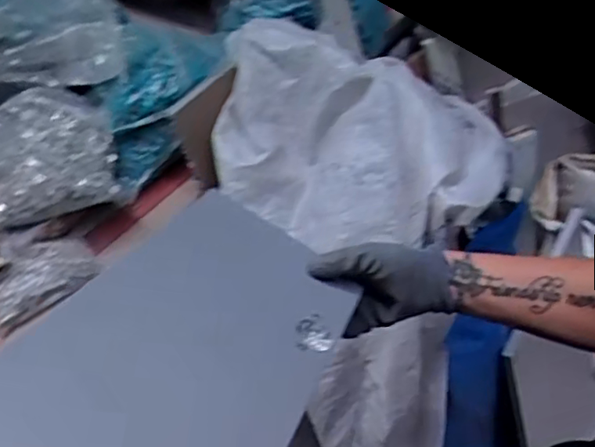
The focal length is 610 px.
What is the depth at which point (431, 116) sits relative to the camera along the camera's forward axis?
0.81 m

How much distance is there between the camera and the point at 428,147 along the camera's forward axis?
30.80 inches

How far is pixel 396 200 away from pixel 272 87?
24.1 cm

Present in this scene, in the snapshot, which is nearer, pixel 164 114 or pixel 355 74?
pixel 355 74

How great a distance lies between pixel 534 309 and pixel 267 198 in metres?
0.44

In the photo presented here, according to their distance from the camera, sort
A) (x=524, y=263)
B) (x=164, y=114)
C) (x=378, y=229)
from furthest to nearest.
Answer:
(x=164, y=114) > (x=378, y=229) > (x=524, y=263)

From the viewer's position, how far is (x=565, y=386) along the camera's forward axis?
3.268 ft

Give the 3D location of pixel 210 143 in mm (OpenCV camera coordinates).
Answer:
(-133, -123, 938)

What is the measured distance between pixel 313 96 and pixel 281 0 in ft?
0.80

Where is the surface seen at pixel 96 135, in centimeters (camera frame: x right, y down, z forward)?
(-32.4, -14.2, 98.6)

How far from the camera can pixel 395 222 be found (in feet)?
2.75

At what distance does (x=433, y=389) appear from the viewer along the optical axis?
0.92m

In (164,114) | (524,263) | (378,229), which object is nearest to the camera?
(524,263)

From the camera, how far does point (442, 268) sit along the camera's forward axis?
60.4 centimetres

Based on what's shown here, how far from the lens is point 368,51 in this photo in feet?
3.62

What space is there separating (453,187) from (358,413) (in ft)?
1.23

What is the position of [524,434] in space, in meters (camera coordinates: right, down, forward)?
(0.374, 0.348, 1.010)

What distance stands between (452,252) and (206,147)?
47.4 cm

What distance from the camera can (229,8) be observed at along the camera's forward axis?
1.06 metres

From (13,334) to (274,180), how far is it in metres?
0.45

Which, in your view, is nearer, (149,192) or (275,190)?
(275,190)

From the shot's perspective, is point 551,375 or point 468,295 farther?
point 551,375

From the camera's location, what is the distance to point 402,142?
80.8 centimetres
